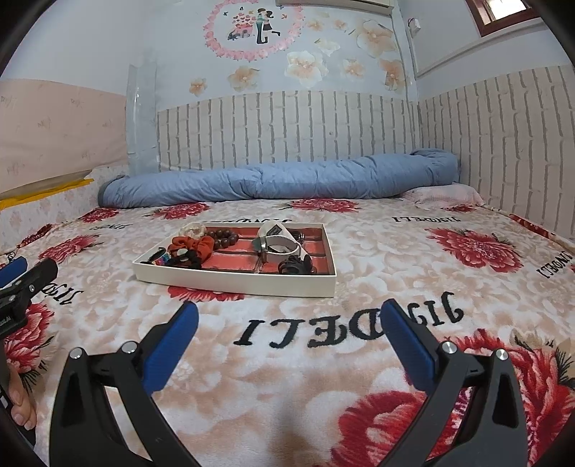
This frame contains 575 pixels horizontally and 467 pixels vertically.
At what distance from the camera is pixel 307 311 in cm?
26.2

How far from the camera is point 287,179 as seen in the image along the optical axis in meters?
0.949

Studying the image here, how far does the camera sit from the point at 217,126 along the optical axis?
4.098 ft

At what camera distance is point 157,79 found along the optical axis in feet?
3.618

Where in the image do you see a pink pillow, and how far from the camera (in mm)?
(445, 195), 788 mm

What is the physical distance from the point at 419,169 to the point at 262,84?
1.052 metres

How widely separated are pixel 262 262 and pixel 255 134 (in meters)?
1.123

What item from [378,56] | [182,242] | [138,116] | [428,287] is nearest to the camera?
[428,287]

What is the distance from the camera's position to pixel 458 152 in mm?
867

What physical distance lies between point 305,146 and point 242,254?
107.4cm

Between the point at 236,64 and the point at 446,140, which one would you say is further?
the point at 236,64

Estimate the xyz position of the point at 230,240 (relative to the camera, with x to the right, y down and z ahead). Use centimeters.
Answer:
(-12.2, 1.0, 45.9)

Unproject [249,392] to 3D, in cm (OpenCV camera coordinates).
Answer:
(-3.2, 13.0, 14.7)

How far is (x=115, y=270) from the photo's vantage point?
34.3 cm

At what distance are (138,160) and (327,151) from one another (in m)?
1.330

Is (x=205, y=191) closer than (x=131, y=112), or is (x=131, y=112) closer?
(x=205, y=191)

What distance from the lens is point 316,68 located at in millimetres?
1117

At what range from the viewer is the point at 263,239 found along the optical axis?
1.251 feet
